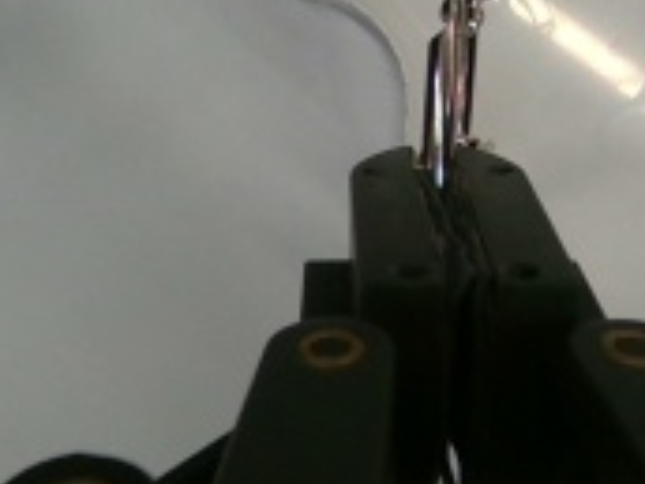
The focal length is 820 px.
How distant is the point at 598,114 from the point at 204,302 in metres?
0.174

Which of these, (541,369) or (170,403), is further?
(170,403)

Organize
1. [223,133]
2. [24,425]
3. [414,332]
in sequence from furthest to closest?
[24,425], [223,133], [414,332]

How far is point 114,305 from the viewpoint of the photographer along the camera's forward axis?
0.358 metres

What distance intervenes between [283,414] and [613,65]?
263 mm

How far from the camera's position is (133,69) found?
0.360 metres

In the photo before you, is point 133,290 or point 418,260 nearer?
point 418,260

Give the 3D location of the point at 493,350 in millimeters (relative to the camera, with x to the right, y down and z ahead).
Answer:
(17, 10, 80)

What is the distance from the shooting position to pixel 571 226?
0.953ft

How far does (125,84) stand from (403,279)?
305 mm

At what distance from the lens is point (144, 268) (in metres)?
0.355

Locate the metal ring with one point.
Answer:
(463, 39)

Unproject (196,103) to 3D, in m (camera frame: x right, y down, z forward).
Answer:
(-0.054, -0.060, 0.349)

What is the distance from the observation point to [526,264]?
0.270 ft

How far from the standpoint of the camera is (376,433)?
6.2 centimetres

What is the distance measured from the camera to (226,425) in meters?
0.341

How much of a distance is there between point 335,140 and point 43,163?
138 mm

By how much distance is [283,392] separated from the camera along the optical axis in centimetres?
6.7
